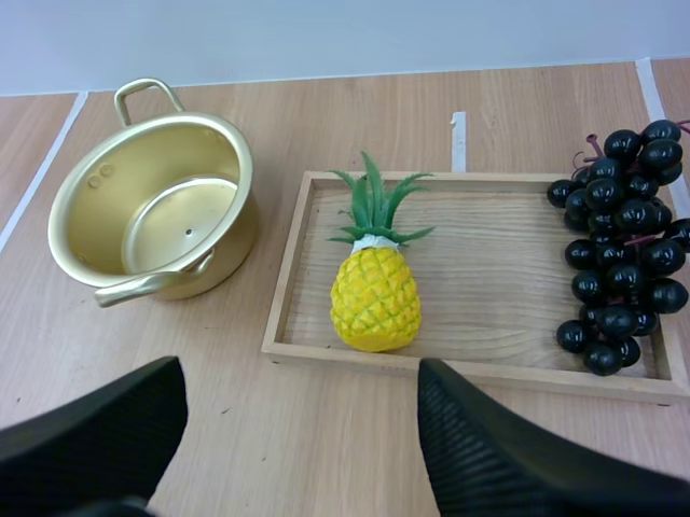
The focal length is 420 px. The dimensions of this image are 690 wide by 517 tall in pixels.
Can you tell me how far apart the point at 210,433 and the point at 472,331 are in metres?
0.20

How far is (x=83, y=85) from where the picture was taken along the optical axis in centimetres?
50.8

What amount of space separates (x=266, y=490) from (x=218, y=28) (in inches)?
16.36

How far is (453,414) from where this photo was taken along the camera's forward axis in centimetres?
8.7

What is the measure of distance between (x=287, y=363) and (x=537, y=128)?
0.963 ft

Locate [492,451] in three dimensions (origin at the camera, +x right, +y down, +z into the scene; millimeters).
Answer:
(24, 32, 69)

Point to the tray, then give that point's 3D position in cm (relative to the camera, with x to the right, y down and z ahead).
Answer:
[485, 371], at (8.6, 6.9, 26.2)

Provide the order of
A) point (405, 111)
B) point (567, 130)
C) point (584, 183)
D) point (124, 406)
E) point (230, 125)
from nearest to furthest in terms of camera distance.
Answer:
point (124, 406), point (584, 183), point (230, 125), point (567, 130), point (405, 111)

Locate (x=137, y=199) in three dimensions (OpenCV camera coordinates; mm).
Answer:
(-196, -58, 388)

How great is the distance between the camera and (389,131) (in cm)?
39.8

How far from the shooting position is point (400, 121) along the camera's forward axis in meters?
0.40

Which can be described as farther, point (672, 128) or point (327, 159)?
point (327, 159)

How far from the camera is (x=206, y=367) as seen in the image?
1.051 ft

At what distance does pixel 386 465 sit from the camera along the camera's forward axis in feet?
0.88

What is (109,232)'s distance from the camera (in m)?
0.37

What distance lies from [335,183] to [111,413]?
29.5 centimetres

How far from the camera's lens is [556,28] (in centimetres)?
36.9

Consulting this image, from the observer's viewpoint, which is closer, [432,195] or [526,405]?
[526,405]
